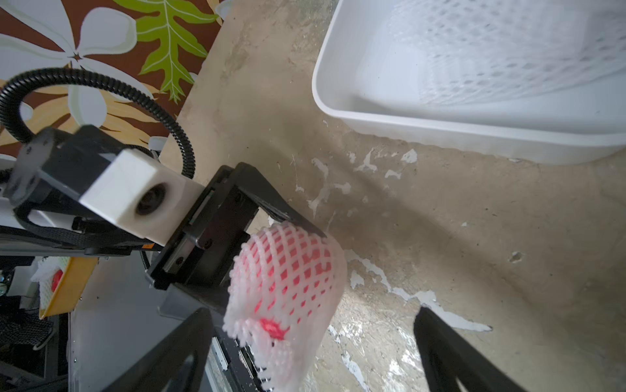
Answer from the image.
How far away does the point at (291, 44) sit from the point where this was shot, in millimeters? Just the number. 365
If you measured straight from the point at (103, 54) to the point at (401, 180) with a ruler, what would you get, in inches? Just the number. 26
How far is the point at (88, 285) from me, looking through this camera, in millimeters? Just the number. 671
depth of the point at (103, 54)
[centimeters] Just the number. 47
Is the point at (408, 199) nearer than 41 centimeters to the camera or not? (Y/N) Y
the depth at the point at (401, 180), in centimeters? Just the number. 22
